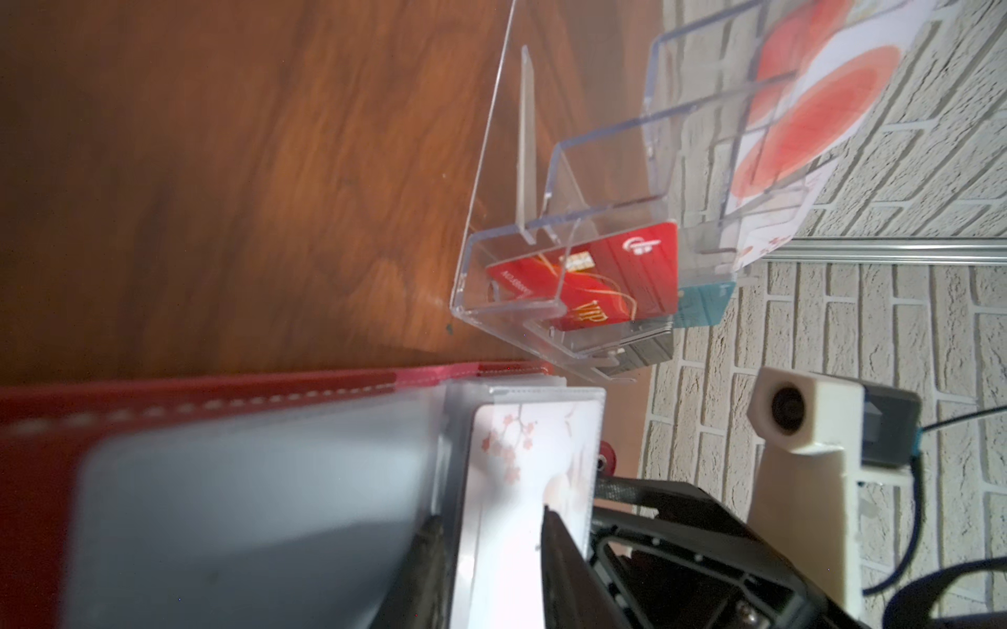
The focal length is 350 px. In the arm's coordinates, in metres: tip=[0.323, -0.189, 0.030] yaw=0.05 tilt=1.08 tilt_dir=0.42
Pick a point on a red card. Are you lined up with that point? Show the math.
Red card: pixel (620, 280)
Spot straight below the gripper: (490, 530)
Offset right in the picture ≈ 0.051 m
Offset up in the picture ≈ 0.062 m
Picture right, in the arm's axes = (cos(yaw), sin(yaw)) = (cos(0.05), sin(0.05)) = (0.999, 0.050)
Picture up, in the arm's axes = (-sin(yaw), cos(yaw)) = (-0.050, 0.999)
Move = offset right × picture right + offset up × picture up = 0.051 × (0.999, 0.050) + 0.062 × (-0.050, 0.999) = (0.048, 0.064) m
New position = tip + move = (0.323, -0.189) + (0.048, 0.064) = (0.371, -0.125) m
Distance to move = √(0.048² + 0.064²) = 0.080 m
Lined up (within 0.02 m)? 0.080 ≥ 0.02, so no
